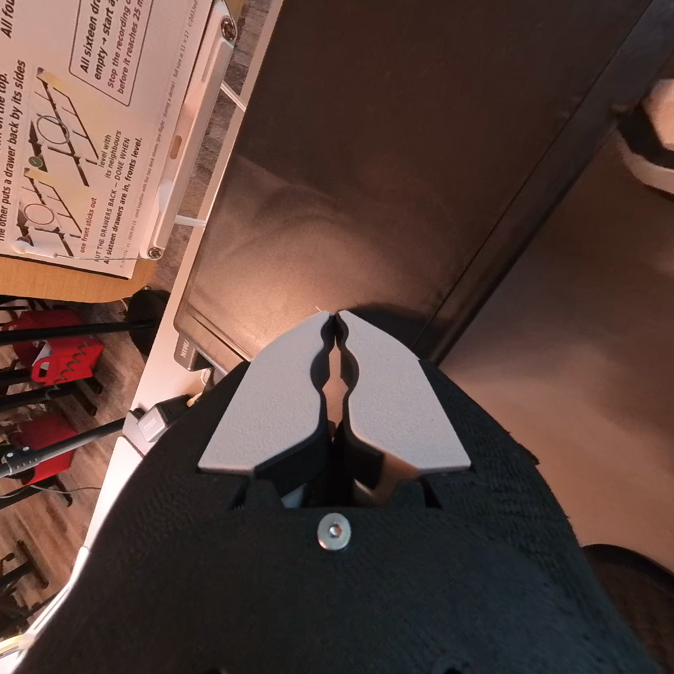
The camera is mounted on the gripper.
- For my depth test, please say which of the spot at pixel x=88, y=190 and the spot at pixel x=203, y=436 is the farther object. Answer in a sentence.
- Measured from the camera, the farther of the spot at pixel x=88, y=190 and the spot at pixel x=203, y=436 is the spot at pixel x=88, y=190.
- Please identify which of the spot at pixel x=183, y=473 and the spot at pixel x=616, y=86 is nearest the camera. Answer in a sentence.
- When the spot at pixel x=183, y=473 and the spot at pixel x=616, y=86 are compared by distance to the camera, the closer is the spot at pixel x=183, y=473.
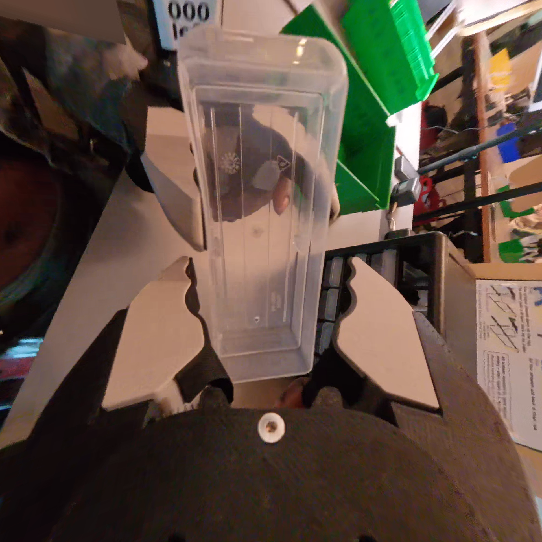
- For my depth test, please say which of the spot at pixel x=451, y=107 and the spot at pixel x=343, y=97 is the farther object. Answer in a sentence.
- Measured from the camera, the farther of the spot at pixel x=451, y=107 and the spot at pixel x=343, y=97 is the spot at pixel x=451, y=107.
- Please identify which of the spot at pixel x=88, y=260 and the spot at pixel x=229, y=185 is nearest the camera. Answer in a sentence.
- When the spot at pixel x=88, y=260 and the spot at pixel x=229, y=185 are compared by distance to the camera, the closer is the spot at pixel x=229, y=185.
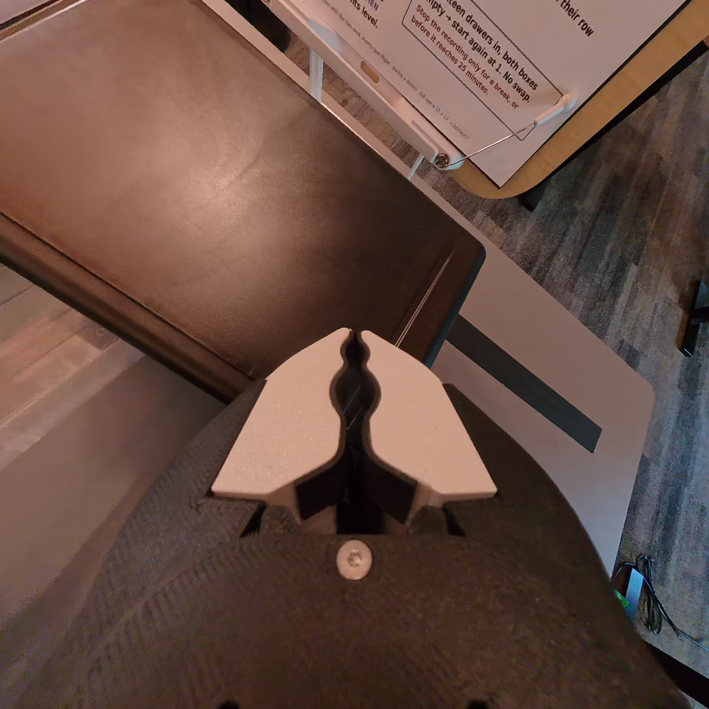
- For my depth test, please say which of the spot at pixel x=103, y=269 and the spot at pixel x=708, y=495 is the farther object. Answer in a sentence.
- Measured from the camera, the farther of the spot at pixel x=103, y=269 and the spot at pixel x=708, y=495 is the spot at pixel x=708, y=495.
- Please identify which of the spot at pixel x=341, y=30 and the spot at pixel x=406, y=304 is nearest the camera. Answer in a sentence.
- When the spot at pixel x=341, y=30 and the spot at pixel x=406, y=304 are compared by distance to the camera, the closer is the spot at pixel x=406, y=304.
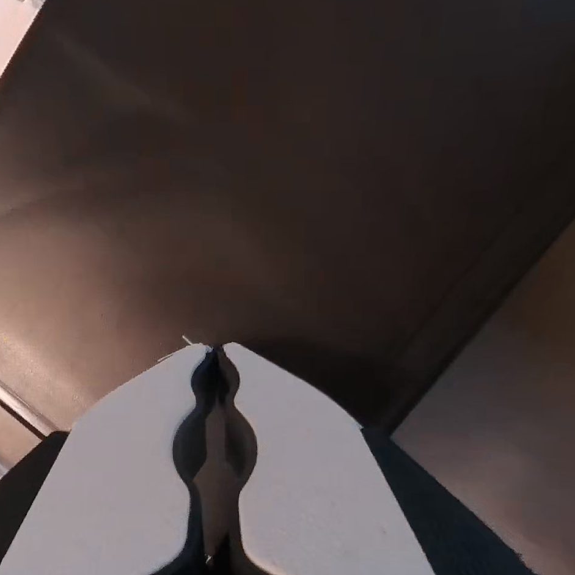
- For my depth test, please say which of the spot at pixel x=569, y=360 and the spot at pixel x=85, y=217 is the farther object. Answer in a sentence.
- Measured from the camera, the farther of the spot at pixel x=569, y=360 and the spot at pixel x=85, y=217 is the spot at pixel x=569, y=360.
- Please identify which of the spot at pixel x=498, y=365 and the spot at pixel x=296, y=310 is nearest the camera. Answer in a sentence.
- When the spot at pixel x=498, y=365 and the spot at pixel x=296, y=310 are compared by distance to the camera, the closer is the spot at pixel x=296, y=310.
